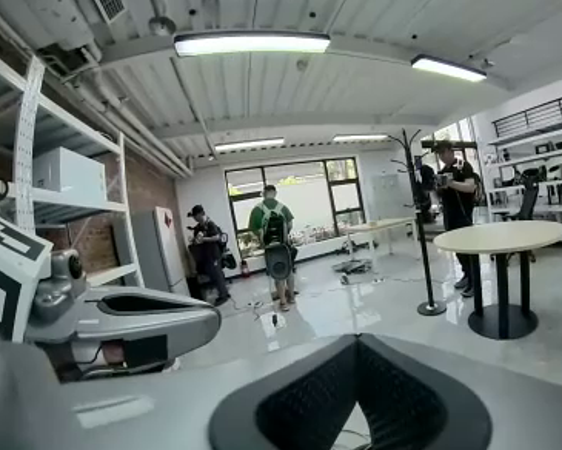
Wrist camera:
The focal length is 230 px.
Prompt: Estimate the distance from the camera to the spot at pixel [425, 57]. I need it in metres.
Response: 1.69

Prompt: Where along the depth axis is the spot at pixel [368, 295], counting from the camera in metres?
Response: 2.60

Prompt: Let me know the depth of the spot at pixel [357, 279]. I need it in metres.
Response: 3.28

Prompt: What's the depth of the spot at pixel [527, 327] in this frame in metres?
Response: 0.93

Prompt: Depth-wise, the spot at pixel [321, 119] or the spot at pixel [207, 76]: which comes first?
Response: spot at pixel [207, 76]

Prompt: What's the 3D distance the spot at pixel [321, 119] to the spot at pixel [357, 279] in metres?
Response: 2.76

Prompt: How far from the camera would you say the spot at pixel [225, 156] is in metres?
Response: 5.75

Prompt: how far between the spot at pixel [368, 295] and the spot at pixel [527, 327]
I need it in metres.
Response: 1.79

